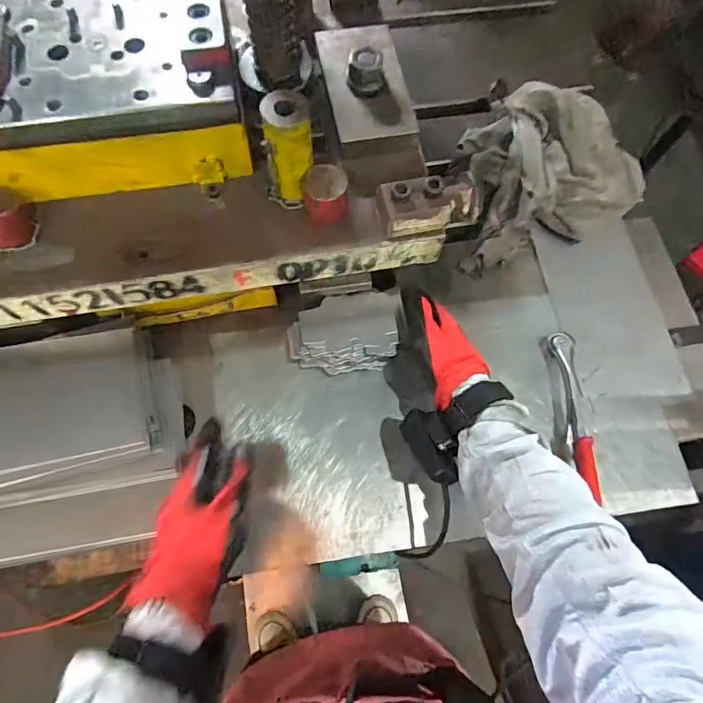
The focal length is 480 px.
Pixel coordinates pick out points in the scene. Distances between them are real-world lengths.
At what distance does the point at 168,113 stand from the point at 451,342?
1.053 ft

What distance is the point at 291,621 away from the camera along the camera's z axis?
1.188 metres

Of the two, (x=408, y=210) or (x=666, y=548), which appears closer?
(x=408, y=210)

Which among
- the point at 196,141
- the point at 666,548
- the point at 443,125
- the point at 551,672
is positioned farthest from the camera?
the point at 666,548

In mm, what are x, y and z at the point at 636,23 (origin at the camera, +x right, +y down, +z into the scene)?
(1148, -1321, 1930)

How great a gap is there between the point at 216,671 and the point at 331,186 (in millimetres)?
401

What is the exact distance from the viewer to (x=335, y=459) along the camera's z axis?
51.4cm

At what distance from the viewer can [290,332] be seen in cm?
53.9

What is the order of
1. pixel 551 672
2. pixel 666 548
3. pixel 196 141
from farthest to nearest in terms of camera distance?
pixel 666 548 > pixel 196 141 > pixel 551 672

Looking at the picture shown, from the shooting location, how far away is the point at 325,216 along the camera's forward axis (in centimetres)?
44.2

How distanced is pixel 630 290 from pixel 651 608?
415mm

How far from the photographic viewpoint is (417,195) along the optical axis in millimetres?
431

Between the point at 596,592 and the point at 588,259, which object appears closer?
the point at 596,592

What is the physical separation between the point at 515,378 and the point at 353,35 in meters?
0.427

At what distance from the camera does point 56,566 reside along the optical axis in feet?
3.826

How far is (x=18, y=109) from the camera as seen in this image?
1.265ft

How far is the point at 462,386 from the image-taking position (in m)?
0.425

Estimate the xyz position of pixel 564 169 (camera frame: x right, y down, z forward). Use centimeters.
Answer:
(27.5, -23.5, 61.9)

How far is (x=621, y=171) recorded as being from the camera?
61.3 cm

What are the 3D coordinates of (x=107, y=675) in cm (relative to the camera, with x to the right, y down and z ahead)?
(-14.9, 19.8, 29.3)

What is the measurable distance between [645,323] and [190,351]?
533 millimetres

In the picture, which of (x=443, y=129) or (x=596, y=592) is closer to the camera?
(x=596, y=592)

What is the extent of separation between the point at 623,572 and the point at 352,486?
265 millimetres
